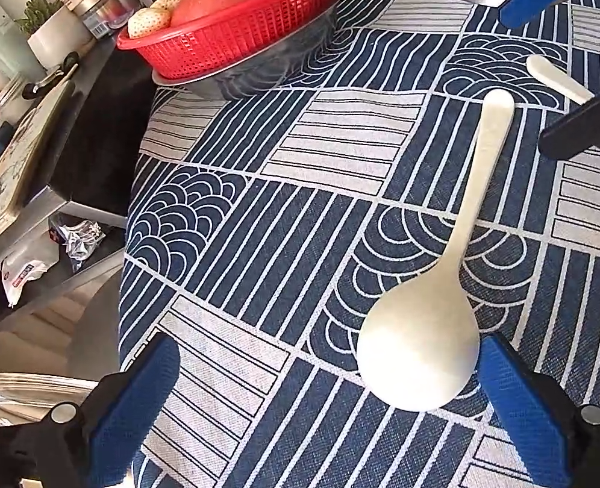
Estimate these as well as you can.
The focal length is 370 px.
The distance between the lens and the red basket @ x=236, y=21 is 18 cm.
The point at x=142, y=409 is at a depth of 8 cm.
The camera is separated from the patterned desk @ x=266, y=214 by 18 cm.
